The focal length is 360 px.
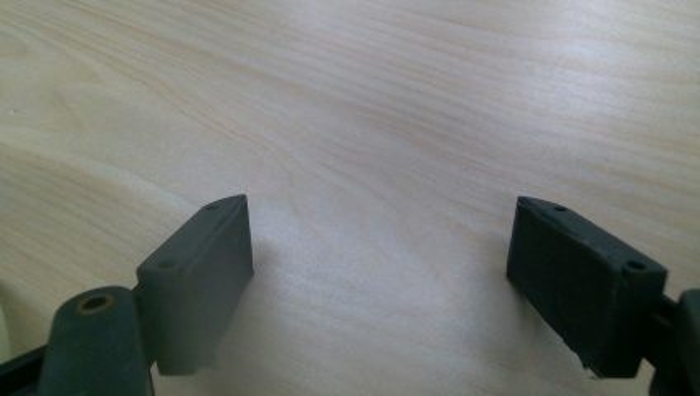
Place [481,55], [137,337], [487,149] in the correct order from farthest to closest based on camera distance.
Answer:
[481,55] → [487,149] → [137,337]

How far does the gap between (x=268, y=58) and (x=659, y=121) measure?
0.495 feet

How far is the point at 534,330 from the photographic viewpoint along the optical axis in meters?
0.10

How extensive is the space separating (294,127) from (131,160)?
0.06m

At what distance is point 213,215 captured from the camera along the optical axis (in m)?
0.08

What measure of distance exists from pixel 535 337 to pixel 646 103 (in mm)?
105

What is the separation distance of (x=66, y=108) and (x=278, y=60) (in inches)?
3.21

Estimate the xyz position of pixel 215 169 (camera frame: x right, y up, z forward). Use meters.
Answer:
(-0.045, 0.009, 0.121)

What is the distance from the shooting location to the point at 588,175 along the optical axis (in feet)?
0.39

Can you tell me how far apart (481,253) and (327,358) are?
5.3 centimetres

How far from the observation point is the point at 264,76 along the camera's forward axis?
0.14 meters

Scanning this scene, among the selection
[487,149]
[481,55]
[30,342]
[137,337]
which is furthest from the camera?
[481,55]

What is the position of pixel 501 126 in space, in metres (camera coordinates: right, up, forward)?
(0.055, 0.026, 0.130)

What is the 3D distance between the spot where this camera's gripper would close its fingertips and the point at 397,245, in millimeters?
11

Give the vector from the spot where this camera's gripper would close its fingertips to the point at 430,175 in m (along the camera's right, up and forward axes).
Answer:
(0.018, 0.014, 0.007)

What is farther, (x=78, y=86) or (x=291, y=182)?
(x=78, y=86)

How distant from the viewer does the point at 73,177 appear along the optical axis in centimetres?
11.9

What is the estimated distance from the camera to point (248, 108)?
134mm

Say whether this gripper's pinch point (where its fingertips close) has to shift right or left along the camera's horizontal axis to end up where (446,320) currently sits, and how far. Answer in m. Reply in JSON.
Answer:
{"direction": "right", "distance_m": 0.018}

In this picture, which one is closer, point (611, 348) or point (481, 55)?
point (611, 348)

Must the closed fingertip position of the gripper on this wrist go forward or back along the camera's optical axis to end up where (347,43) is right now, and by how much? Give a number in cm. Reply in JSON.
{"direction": "forward", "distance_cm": 3.9}

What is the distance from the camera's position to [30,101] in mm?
136

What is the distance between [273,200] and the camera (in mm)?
115

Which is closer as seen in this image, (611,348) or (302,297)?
(611,348)

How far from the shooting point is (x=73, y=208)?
0.11m

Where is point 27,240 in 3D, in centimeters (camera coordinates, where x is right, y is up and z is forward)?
(-9.8, -1.3, 10.8)

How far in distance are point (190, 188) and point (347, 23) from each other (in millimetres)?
99
